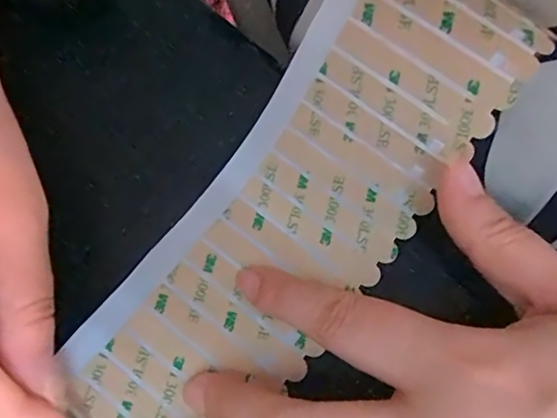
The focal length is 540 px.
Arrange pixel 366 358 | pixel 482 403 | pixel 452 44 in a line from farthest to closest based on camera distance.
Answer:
pixel 452 44, pixel 366 358, pixel 482 403

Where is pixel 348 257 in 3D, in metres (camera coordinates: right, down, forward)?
(0.026, 0.018, 0.200)

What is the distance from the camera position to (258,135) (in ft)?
0.700

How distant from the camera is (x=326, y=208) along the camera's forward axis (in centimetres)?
20.4

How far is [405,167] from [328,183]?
0.028 meters

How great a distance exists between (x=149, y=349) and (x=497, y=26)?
0.525 feet

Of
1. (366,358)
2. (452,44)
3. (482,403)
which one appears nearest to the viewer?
(482,403)

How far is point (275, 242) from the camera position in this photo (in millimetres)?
204

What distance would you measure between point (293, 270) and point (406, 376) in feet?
0.233

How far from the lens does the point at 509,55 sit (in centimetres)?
18.0

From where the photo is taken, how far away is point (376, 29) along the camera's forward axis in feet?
0.630

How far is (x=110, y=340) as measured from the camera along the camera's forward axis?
191 millimetres

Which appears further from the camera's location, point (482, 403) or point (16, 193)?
point (16, 193)

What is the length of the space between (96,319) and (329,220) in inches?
3.65

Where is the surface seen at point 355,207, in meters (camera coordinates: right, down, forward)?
(0.029, 0.000, 0.203)

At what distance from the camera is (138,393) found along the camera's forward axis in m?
0.184

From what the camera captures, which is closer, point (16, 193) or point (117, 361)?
point (16, 193)

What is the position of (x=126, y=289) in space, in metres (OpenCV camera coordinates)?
(-0.056, 0.030, 0.198)

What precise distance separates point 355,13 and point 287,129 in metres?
0.047

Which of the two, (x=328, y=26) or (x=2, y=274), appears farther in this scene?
(x=328, y=26)

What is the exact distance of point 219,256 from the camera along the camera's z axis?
20.3 centimetres

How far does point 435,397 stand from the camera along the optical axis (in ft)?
0.435

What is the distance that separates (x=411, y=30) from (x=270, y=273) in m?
0.094
